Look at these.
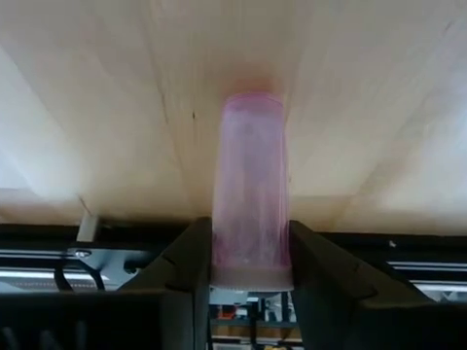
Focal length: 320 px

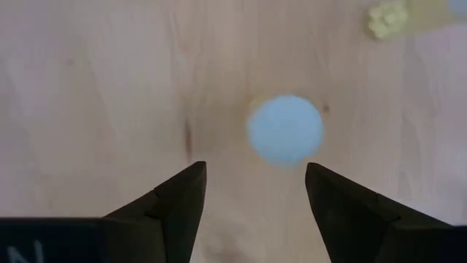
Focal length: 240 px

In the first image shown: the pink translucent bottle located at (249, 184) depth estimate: 91 millimetres
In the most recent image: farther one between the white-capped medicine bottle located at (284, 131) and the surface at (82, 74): the surface at (82, 74)
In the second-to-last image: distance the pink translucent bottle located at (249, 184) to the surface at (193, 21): 46 millimetres
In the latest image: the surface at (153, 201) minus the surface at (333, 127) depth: -80 millimetres
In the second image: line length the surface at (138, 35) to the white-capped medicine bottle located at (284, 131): 103 millimetres
